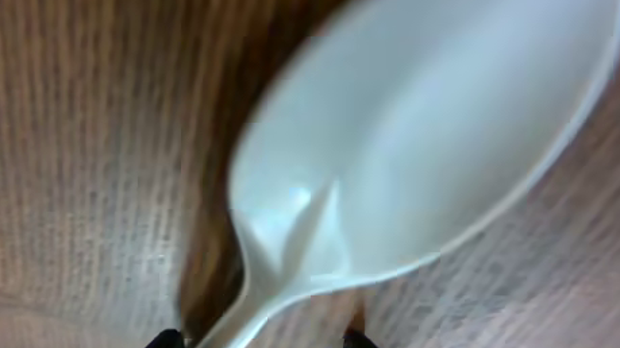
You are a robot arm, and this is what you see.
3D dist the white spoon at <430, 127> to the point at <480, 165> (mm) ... 11
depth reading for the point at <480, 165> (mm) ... 73
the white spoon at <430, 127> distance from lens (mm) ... 71
